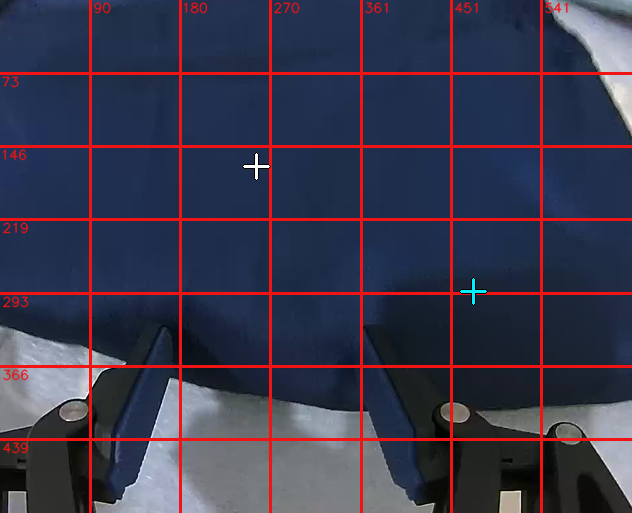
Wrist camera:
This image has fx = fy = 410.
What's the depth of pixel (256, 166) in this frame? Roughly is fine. About 16 cm
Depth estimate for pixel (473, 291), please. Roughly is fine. About 14 cm
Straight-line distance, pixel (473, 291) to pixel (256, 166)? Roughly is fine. About 10 cm
